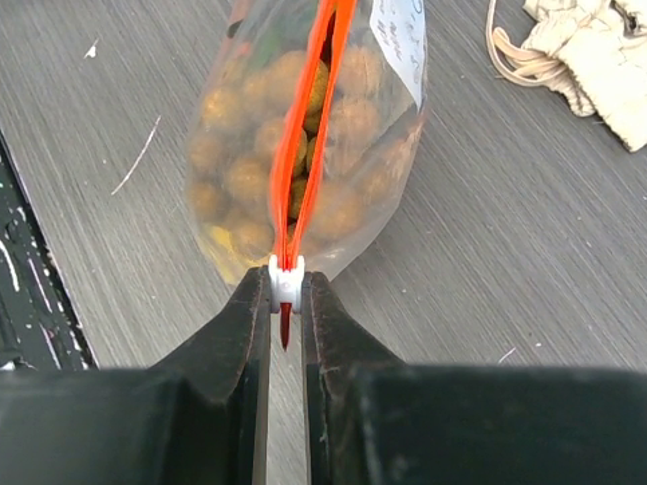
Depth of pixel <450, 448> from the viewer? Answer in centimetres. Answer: approx. 3.2 cm
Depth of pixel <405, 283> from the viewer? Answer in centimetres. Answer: approx. 40.6 cm
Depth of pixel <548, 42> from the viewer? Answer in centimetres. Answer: approx. 43.6 cm
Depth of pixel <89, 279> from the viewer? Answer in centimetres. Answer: approx. 39.9 cm
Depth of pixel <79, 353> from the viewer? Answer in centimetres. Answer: approx. 38.3 cm
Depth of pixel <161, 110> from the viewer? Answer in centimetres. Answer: approx. 44.2 cm
